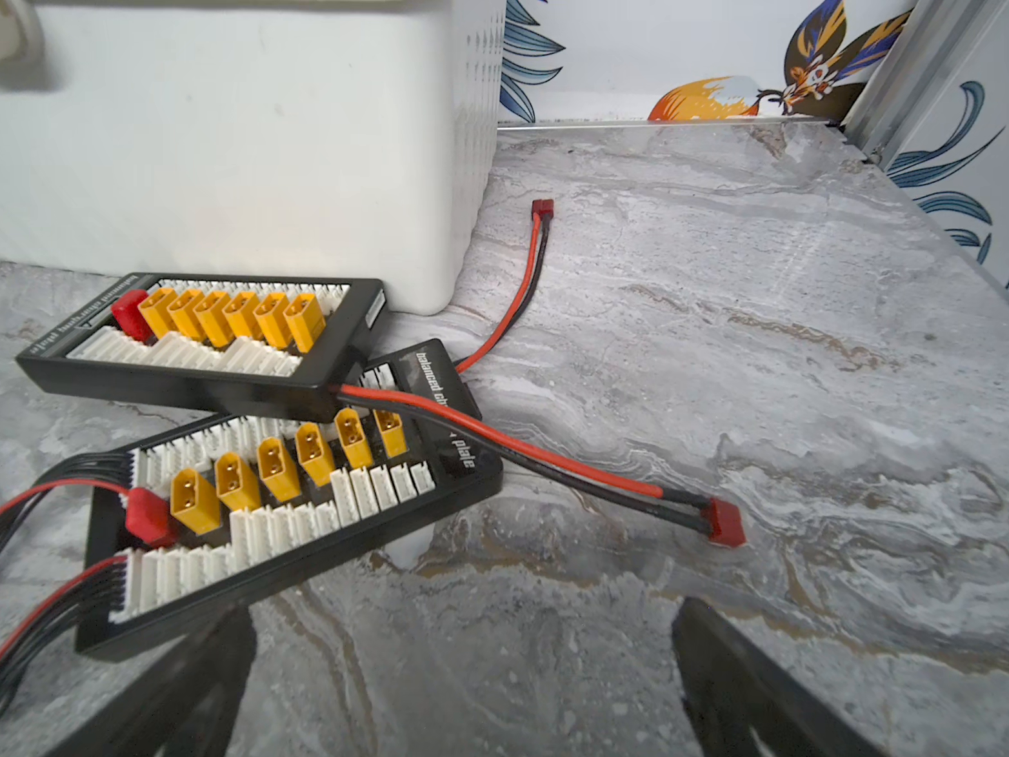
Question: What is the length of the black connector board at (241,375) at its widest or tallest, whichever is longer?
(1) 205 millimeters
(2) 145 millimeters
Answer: 2

